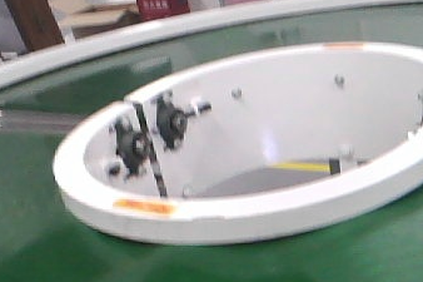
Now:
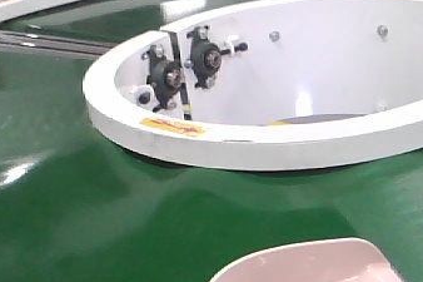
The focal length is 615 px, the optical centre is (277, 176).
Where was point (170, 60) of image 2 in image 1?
[137, 130]
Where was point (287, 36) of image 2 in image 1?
[249, 93]
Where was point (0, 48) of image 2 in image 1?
out of view
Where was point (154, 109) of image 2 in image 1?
[125, 178]
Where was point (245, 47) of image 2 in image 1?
[209, 106]
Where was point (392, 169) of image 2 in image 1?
[356, 229]
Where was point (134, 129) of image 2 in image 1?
[106, 212]
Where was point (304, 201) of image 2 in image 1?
[276, 269]
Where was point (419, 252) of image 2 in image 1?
out of view
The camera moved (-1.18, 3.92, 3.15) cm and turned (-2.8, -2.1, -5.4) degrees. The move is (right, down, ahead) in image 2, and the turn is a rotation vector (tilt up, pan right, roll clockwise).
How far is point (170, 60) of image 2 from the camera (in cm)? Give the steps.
In image 1: (137, 130)
Lens distortion: small
Corrected for the turn = (137, 130) rotated by (2.8, 2.1, 5.4) degrees = (166, 88)
Parallax in y = 88 − 60 = 28 px
Pixels from centre = 88 − 176 = -88 px
Depth = (focal length × move down − pixels from centre × move ahead) ÷ parallax = (615 × 3.92 − (-88) × 3.15) ÷ 28 = (2410.8 − (-277.2)) ÷ 28 = 2688 ÷ 28 = 96.0 cm
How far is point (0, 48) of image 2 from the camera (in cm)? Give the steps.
In image 1: out of view, so can't triangulate
Estimated depth ≈ 115.6 cm
